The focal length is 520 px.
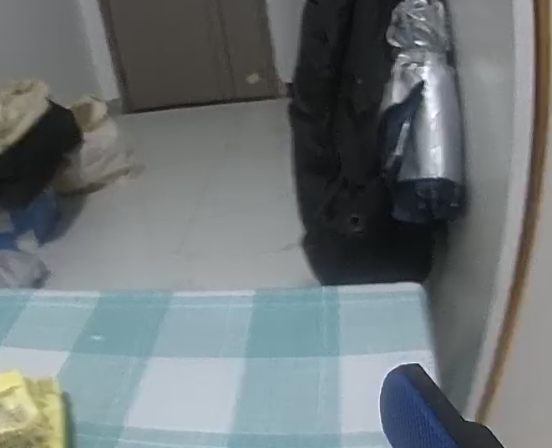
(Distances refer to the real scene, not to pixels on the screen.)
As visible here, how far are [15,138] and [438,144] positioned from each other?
1111 mm

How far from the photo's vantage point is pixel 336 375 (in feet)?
1.137

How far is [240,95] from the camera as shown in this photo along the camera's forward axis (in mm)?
2557

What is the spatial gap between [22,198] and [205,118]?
1.257 m

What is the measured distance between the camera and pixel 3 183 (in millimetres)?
1169

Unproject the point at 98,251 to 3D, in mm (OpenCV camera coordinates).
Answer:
(-487, 78, 1364)

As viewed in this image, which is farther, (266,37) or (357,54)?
(266,37)

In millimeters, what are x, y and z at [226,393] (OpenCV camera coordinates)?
(-31, 117, 341)

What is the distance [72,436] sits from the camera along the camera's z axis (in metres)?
0.310

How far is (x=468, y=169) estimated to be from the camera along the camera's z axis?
1.481ft

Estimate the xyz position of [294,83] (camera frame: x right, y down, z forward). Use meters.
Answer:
(0.022, -0.146, 0.524)

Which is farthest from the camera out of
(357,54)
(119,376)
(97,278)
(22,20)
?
(22,20)

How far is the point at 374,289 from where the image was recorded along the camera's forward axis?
42.3cm

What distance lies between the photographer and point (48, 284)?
1228 mm

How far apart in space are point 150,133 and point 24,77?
0.632 metres

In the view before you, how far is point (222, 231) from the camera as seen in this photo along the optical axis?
1404mm

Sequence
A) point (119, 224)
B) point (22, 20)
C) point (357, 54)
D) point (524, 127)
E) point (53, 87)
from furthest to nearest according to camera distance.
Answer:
1. point (53, 87)
2. point (22, 20)
3. point (119, 224)
4. point (357, 54)
5. point (524, 127)

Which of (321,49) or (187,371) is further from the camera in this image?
(321,49)

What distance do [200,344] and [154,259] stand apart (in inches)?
37.55

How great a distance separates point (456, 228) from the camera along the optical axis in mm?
504

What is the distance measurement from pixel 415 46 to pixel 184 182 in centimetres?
134.4

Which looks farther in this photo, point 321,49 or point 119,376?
point 321,49

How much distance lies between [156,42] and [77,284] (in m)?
1.633
